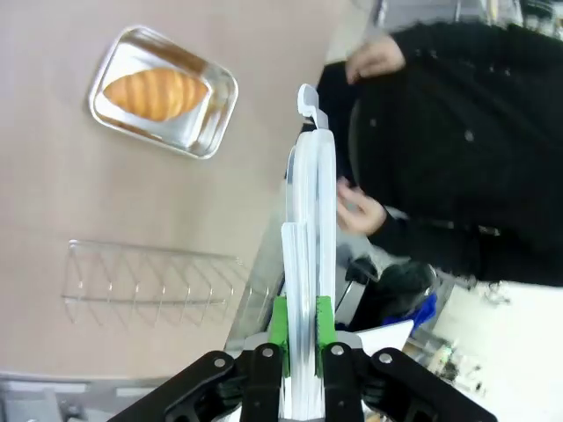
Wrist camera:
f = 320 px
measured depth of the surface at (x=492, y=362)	349.4 cm
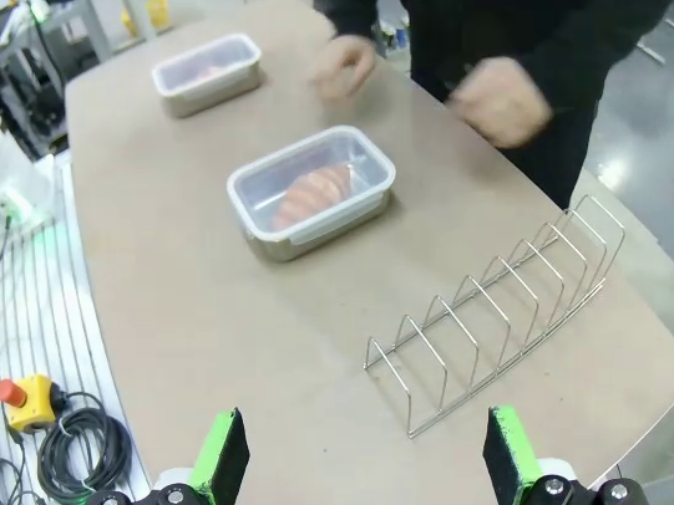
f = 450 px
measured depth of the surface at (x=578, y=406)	38.3 cm
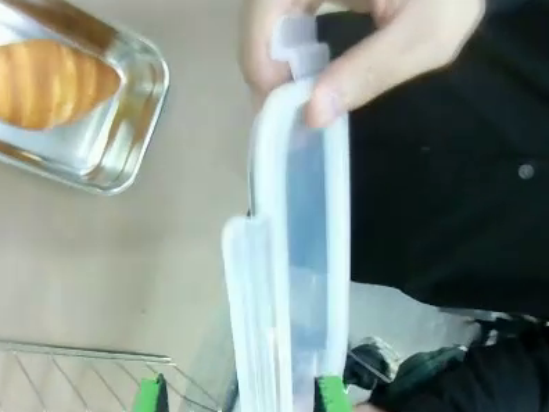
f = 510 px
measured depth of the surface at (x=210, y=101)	47.7 cm
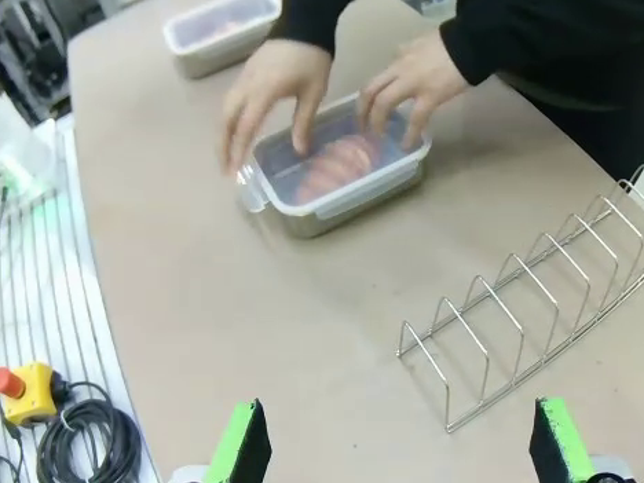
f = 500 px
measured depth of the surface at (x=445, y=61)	44.7 cm
